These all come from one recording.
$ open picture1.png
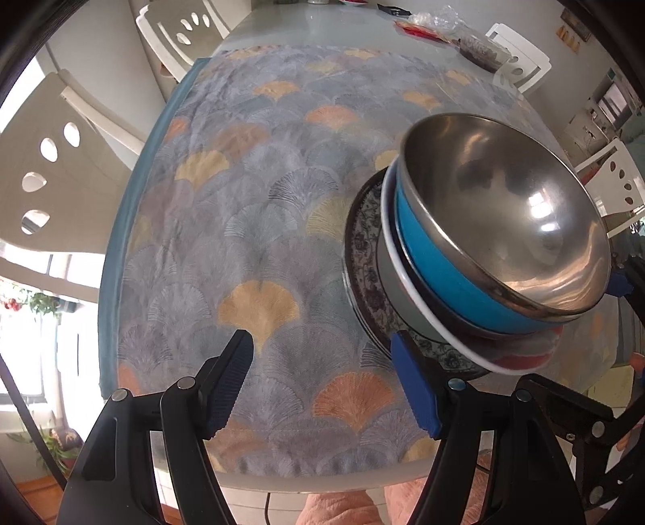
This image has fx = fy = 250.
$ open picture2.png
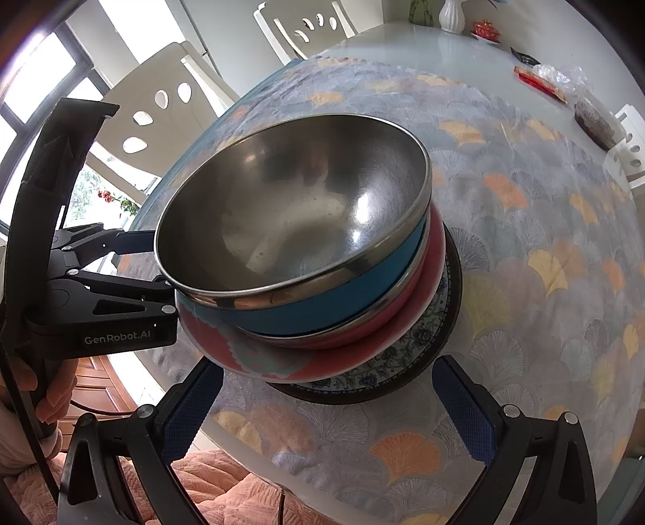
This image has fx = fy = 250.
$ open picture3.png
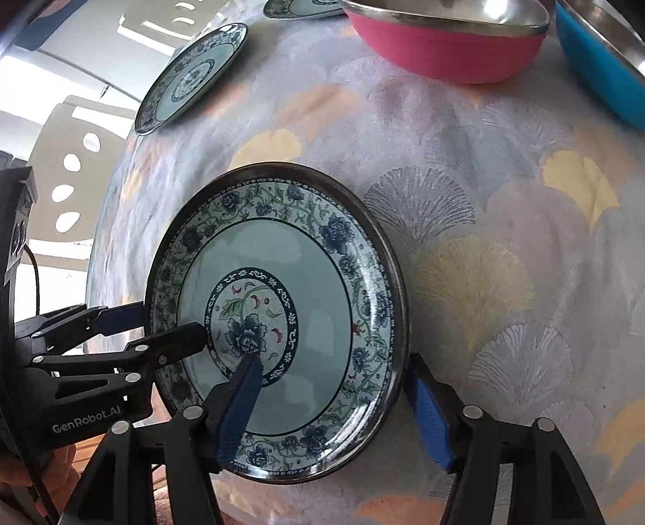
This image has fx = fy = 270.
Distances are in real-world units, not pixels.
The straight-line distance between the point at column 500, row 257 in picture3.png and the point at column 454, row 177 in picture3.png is 4.2 centimetres.
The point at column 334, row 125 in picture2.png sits 11.8 centimetres from the camera.
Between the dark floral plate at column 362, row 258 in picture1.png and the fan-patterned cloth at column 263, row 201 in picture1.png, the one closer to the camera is the dark floral plate.
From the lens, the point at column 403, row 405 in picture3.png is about 10.2 centimetres away.
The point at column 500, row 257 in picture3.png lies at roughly 9.9 centimetres from the camera.
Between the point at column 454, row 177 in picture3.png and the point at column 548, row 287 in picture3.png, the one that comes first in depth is the point at column 548, row 287 in picture3.png.
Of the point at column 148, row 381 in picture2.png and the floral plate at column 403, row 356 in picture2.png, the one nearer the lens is the floral plate at column 403, row 356 in picture2.png.
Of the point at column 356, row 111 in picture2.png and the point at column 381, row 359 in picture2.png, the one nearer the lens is the point at column 381, row 359 in picture2.png.
